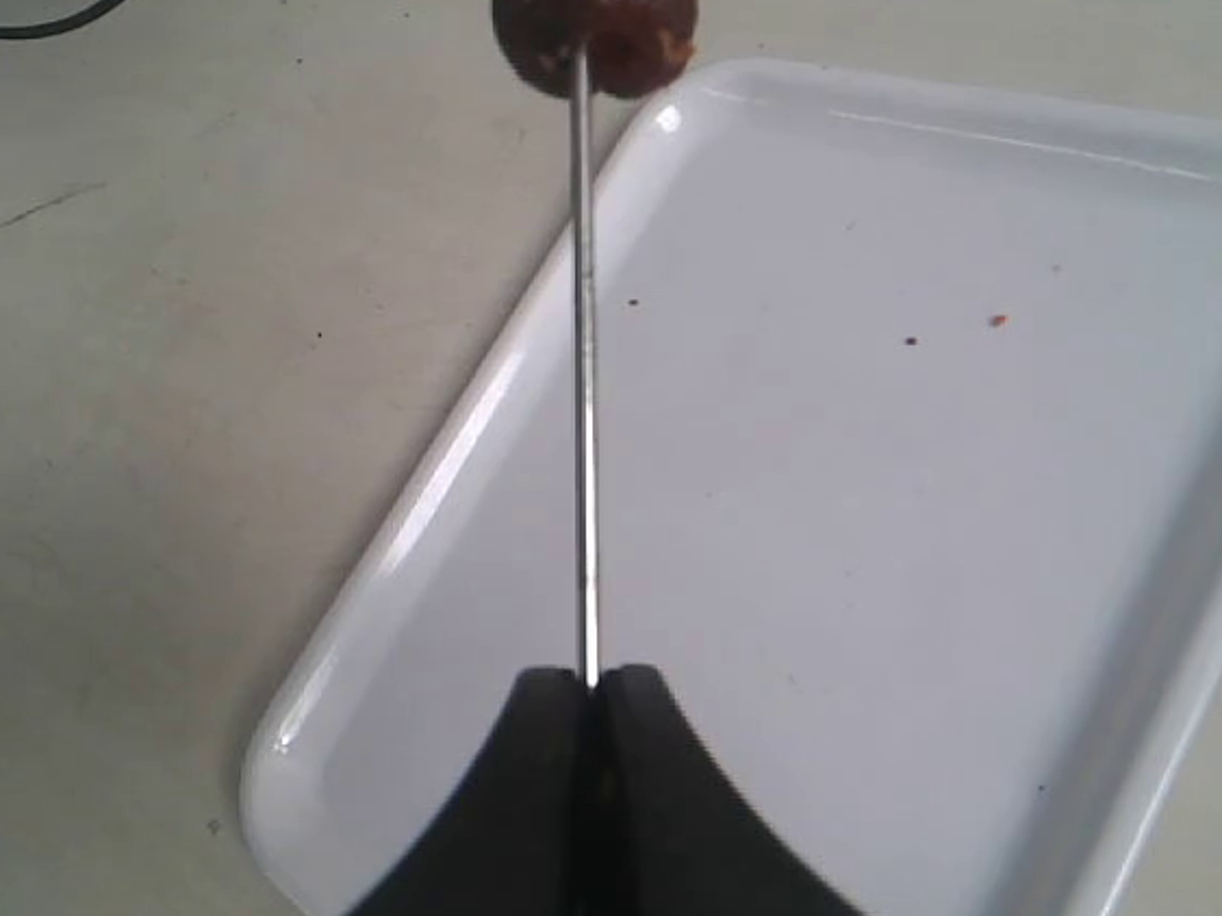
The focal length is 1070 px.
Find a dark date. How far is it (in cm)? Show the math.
Pixel: (632, 18)
Endpoints: (498, 33), (693, 33)
Apparent span = 693 - 498 = 195 px
True span ≈ 2.0 cm
Distance from the camera = focal length * true span / apparent span = 1070 * 2.0 / 195 = 11.0 cm
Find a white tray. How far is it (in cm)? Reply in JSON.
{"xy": [936, 578], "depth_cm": 23.4}
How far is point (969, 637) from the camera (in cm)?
22.6
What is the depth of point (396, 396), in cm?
33.0
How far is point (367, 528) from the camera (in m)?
0.313
